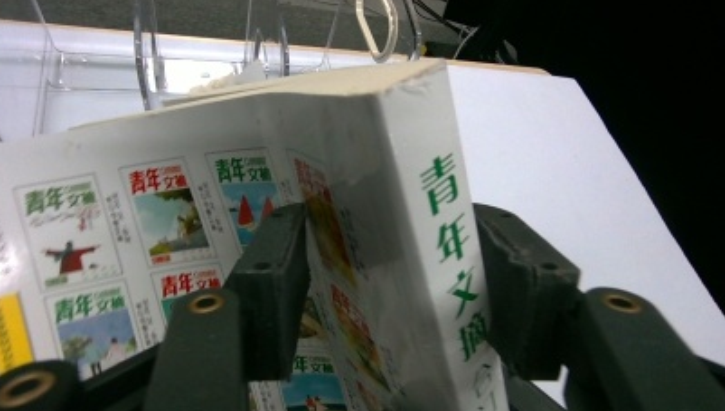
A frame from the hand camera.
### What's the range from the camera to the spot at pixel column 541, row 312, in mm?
Around 74 mm.

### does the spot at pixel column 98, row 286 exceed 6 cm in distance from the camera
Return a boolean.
true

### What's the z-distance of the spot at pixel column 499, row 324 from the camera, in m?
It's roughly 0.082 m from the lens.

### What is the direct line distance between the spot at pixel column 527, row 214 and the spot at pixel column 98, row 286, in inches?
About 14.7 in apart.

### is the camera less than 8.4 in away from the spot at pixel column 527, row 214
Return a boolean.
false

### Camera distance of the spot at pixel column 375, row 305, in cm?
The camera is 9.0 cm from the spot at pixel column 375, row 305.

